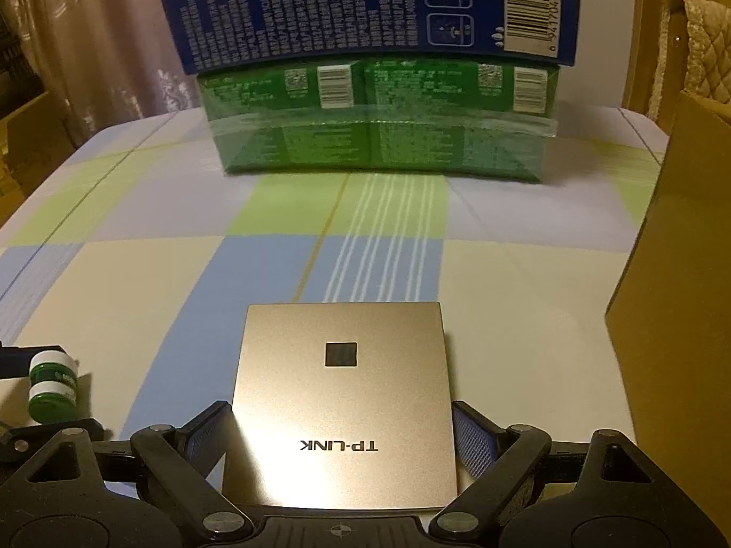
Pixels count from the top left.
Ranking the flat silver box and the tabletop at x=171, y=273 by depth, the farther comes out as the tabletop.
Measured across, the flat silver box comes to 7.6 cm.
